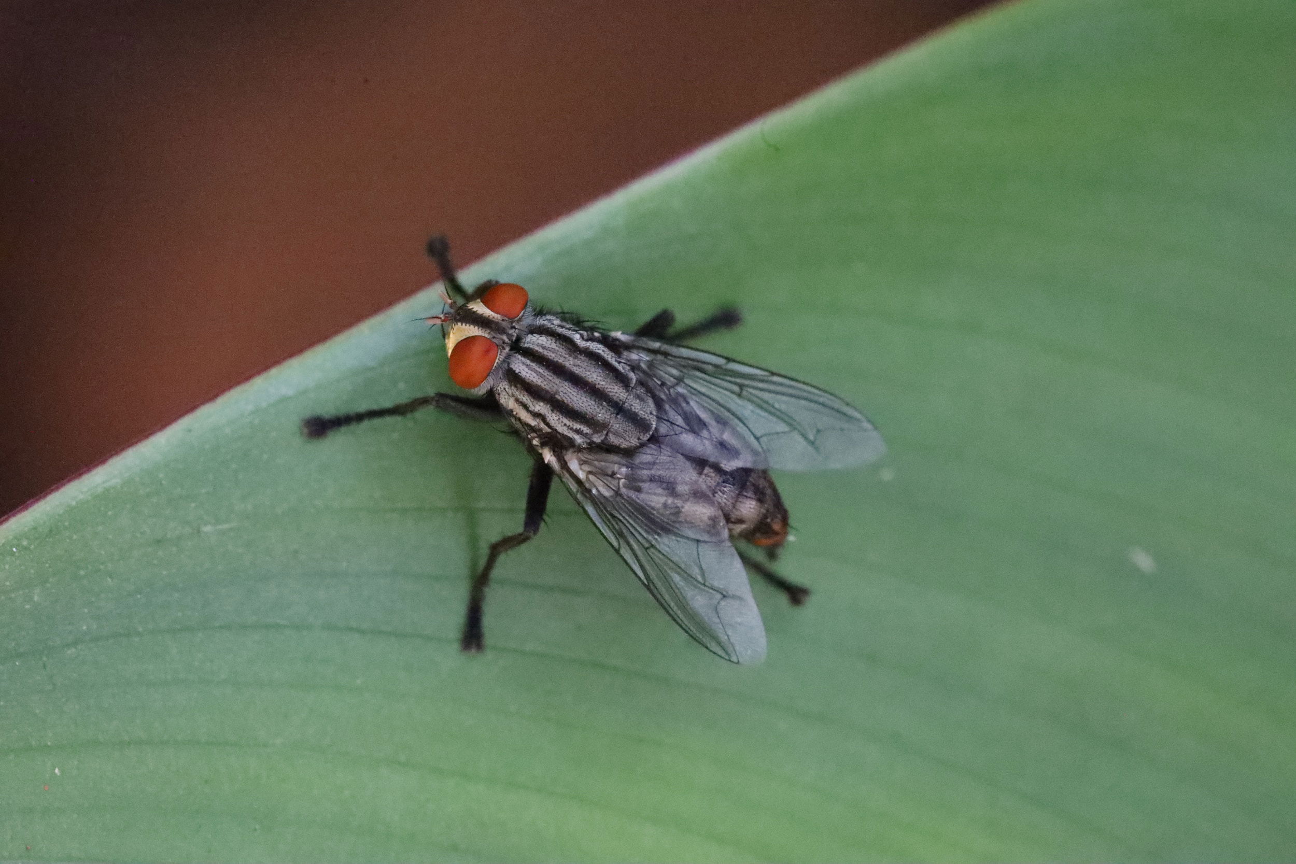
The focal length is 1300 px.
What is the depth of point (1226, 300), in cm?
3.3
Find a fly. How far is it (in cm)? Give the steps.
Position in the image: (639, 448)
Edge pixels: (426, 319), (805, 588)
Size in pixels = √((805 - 426)² + (588 - 319)²) = 465 px
Real size ≈ 1.3 cm
Distance = focal length · real size / size in pixels = 1300 · 1.3 / 465 = 3.6 cm
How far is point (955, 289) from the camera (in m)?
0.034
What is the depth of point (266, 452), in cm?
3.3
